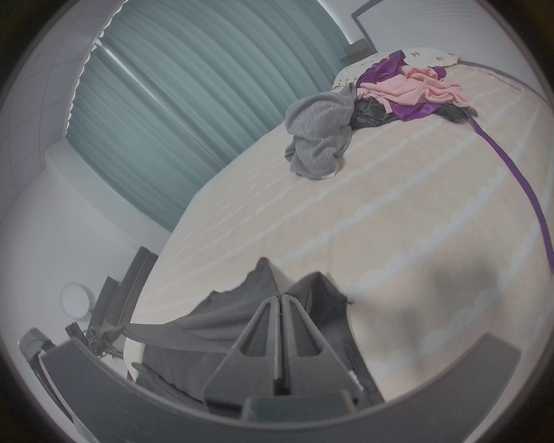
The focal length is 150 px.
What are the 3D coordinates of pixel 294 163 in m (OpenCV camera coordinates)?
(0.038, -0.121, 0.302)

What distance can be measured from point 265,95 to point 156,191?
5.996 feet

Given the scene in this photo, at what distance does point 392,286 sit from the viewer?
10.8 centimetres

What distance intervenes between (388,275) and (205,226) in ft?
1.763

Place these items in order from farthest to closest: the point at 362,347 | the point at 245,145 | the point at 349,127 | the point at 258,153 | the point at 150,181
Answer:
the point at 150,181 > the point at 245,145 > the point at 258,153 > the point at 349,127 > the point at 362,347

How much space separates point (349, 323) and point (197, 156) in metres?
1.789

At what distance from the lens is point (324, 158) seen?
0.748 ft

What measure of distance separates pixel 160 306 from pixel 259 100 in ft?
5.061

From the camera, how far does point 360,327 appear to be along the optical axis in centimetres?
10.4

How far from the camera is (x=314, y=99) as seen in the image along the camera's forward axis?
0.857ft

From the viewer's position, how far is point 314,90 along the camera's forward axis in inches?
41.22

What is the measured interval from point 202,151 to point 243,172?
1.097 m

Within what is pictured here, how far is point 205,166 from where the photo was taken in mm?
1511

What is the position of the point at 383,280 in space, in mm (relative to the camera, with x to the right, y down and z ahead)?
(100, 56, 116)

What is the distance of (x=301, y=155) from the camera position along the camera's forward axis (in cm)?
25.5

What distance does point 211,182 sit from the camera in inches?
45.72

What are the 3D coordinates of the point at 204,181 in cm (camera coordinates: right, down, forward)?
(-86.0, -47.0, 164.7)

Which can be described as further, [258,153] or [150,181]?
[150,181]

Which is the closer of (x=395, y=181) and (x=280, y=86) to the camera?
(x=395, y=181)

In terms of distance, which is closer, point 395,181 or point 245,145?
point 395,181

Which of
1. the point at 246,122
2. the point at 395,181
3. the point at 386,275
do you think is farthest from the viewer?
the point at 246,122

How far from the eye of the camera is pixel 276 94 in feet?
3.497

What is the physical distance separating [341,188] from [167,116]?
177.5 cm
